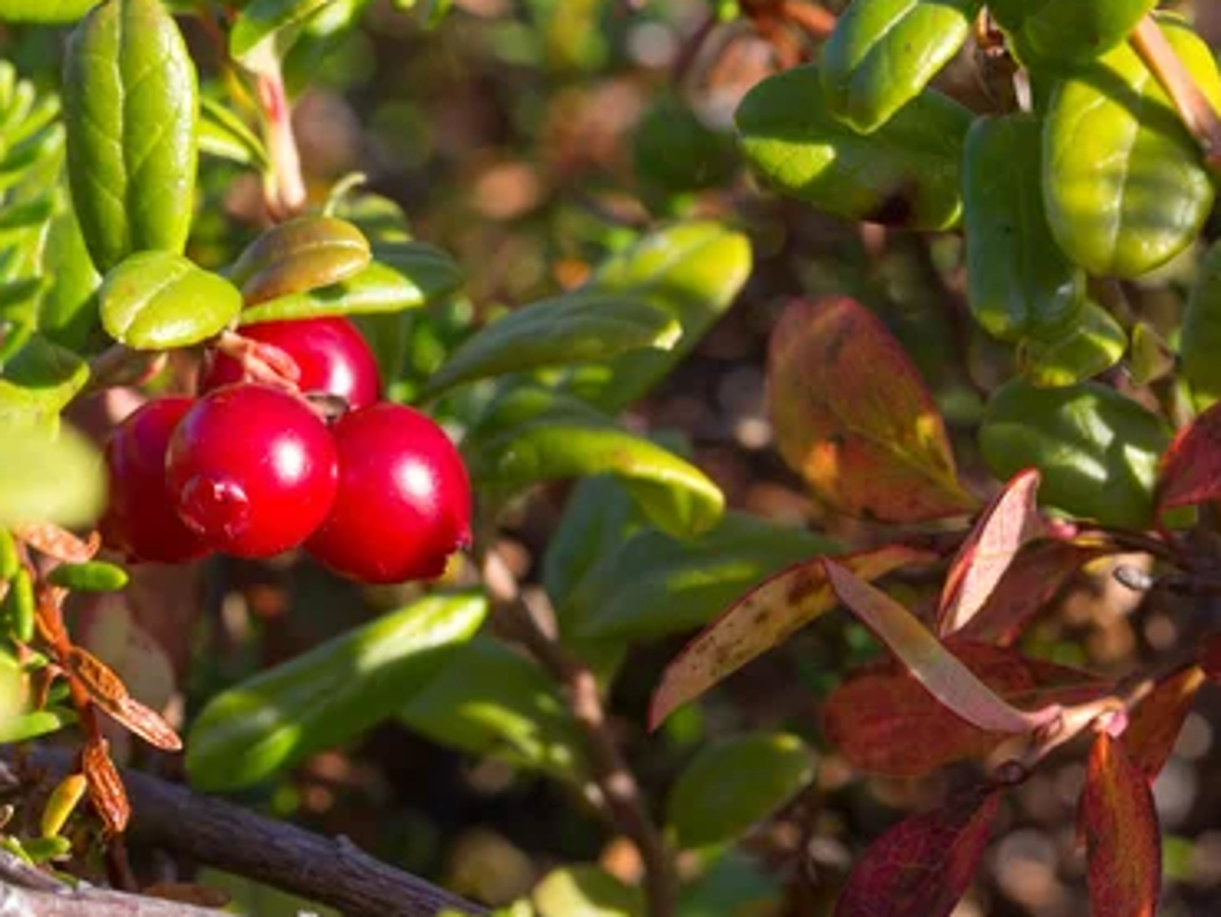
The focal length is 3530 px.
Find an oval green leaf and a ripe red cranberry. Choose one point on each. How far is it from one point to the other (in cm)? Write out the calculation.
Oval green leaf: pixel (328, 694), depth ≈ 17.2 cm
Ripe red cranberry: pixel (394, 499), depth ≈ 15.5 cm
Gap in the image plane ≈ 1.0 cm
Depth gap = 17.2 − 15.5 = 1.7 cm
Distance = √(gap in the image plane² + depth gap²) = √(1.0² + 1.7²) = 2.0 cm
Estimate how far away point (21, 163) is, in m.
0.17
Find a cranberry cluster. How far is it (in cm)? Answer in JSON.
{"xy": [288, 463], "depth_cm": 14.9}
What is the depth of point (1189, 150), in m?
0.14
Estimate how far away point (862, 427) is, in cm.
16.7
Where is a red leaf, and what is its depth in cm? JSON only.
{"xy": [922, 724], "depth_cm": 15.8}
